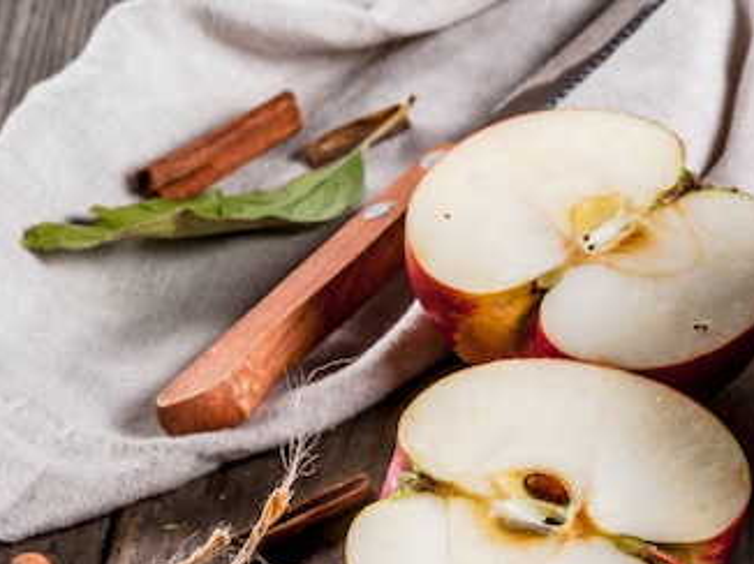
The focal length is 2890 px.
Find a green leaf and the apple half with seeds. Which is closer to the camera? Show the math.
Green leaf: at (213, 211), depth ≈ 70.9 cm
Apple half with seeds: at (544, 539), depth ≈ 56.5 cm
Compare the depths: 56.5 < 70.9
Answer: apple half with seeds
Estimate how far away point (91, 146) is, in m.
0.726
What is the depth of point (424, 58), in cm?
75.8
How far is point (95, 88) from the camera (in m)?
0.730
